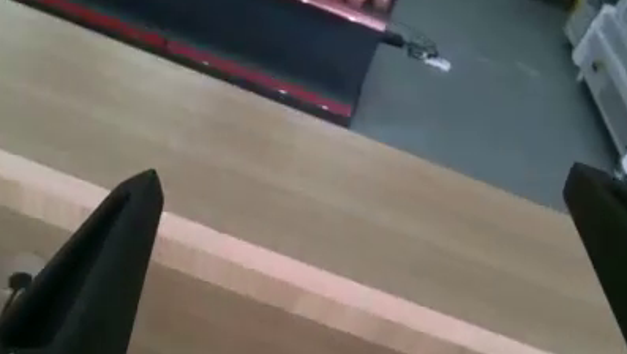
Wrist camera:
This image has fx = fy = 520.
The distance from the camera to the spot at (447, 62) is two hundred ninety centimetres.
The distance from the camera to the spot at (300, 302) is sixty-two centimetres.
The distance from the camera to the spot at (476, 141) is two hundred fifty-one centimetres.
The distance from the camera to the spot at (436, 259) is forty centimetres.
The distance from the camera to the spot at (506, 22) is three hundred eighty-seven centimetres.
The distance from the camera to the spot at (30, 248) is sixty centimetres.
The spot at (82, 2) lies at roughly two hundred eleven centimetres from the camera.
